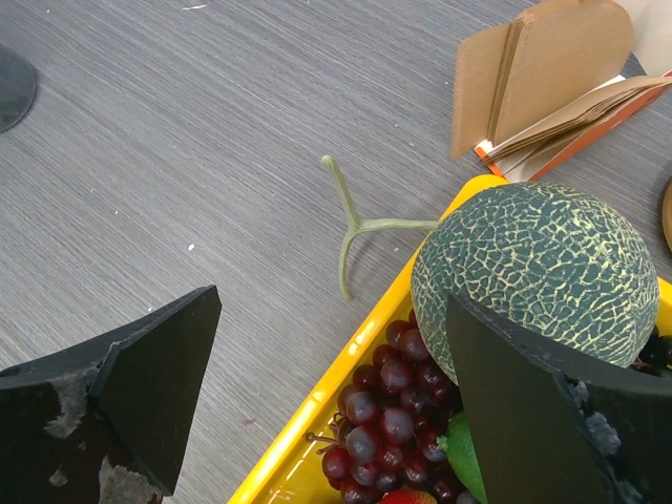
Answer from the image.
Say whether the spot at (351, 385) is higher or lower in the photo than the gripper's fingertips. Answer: In the photo, the spot at (351, 385) appears lower than the gripper's fingertips.
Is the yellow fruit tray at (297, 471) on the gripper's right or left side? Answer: The yellow fruit tray at (297, 471)? left.
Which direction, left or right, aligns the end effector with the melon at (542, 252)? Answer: It's right for the melon at (542, 252).
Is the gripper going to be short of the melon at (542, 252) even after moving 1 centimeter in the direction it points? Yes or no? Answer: Yes.
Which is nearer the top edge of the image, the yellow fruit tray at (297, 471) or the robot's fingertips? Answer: The robot's fingertips are closer to the top edge than the yellow fruit tray at (297, 471).
